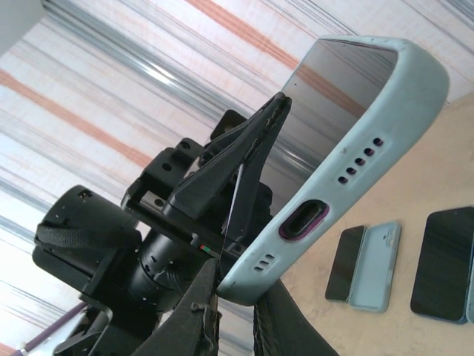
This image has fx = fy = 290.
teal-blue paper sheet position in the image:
Teal-blue paper sheet not visible
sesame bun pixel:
Not found
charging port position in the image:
(302,221)
